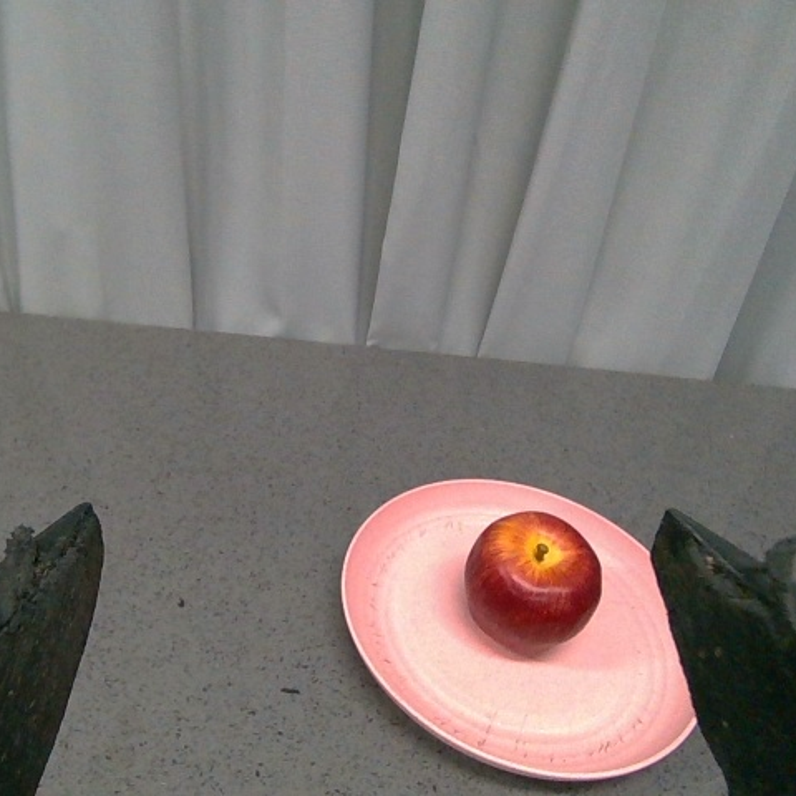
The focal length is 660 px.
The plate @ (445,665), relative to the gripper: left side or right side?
Right
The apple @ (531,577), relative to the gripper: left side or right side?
Right
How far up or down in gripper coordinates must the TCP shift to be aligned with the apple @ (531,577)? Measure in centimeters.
20.9 centimeters down
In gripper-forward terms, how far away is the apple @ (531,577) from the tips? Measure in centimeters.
20.3 centimeters
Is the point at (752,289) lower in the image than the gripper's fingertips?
No
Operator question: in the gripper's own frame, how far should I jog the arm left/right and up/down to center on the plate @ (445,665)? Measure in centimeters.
7.2 centimeters right and 27.0 centimeters down
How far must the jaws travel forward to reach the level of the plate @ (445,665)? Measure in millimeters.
191 millimeters
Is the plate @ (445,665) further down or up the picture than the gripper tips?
Down
